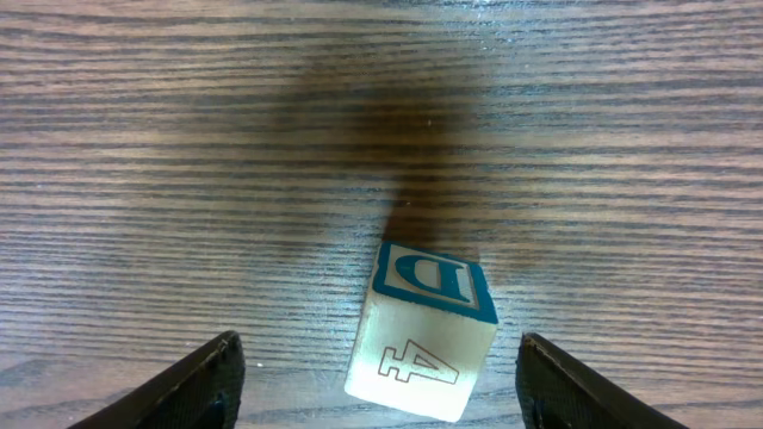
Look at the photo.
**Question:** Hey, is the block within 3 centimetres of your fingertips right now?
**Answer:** Yes

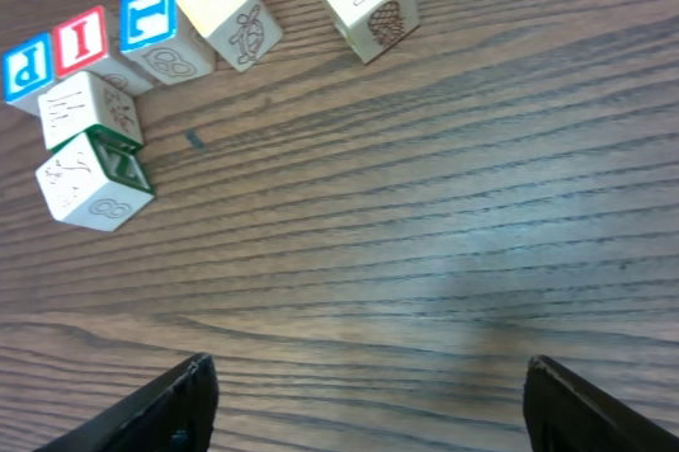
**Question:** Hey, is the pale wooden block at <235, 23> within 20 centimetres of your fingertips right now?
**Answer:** Yes

